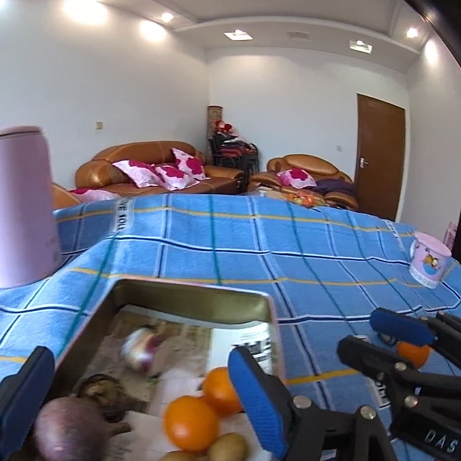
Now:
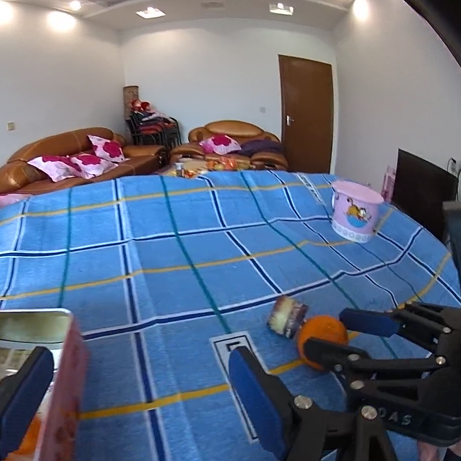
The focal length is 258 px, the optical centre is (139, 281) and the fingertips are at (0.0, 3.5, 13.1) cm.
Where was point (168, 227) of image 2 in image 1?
[295, 247]
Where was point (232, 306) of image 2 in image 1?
[354, 316]
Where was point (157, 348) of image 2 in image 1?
[313, 338]
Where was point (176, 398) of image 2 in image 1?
[334, 374]
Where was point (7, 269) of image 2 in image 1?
[156, 253]
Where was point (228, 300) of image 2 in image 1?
[350, 312]
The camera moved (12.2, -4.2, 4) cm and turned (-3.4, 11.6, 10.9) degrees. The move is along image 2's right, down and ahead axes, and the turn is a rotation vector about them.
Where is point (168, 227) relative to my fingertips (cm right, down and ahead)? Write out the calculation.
Same point in image 1: (295, 247)
Lens distortion: too large to triangulate
Depth ≈ 36.9 cm
Right of the camera ≈ 4.2 cm
Down from the camera ≈ -7.9 cm
Offset = (right, down, depth) − fingertips = (4.2, -7.9, 36.9) − (0.0, 3.5, 13.1) = (4.2, -11.4, 23.8) cm
If I closed now, would that point be between the fingertips? no
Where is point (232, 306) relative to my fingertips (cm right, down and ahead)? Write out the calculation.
Same point in image 1: (354, 316)
Lens distortion: too large to triangulate
Depth ≈ 24.1 cm
Right of the camera ≈ 9.1 cm
Down from the camera ≈ 2.4 cm
Offset = (right, down, depth) − fingertips = (9.1, 2.4, 24.1) − (0.0, 3.5, 13.1) = (9.1, -1.1, 11.0) cm
If I closed now, would that point be between the fingertips? no
